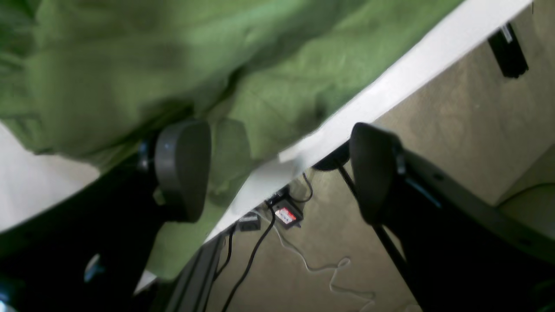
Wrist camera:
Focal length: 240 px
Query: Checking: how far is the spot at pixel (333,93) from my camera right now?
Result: 161 mm
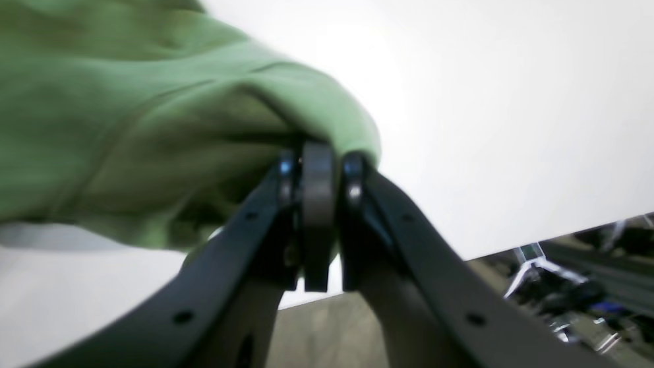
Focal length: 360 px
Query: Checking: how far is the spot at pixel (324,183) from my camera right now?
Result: 94 mm
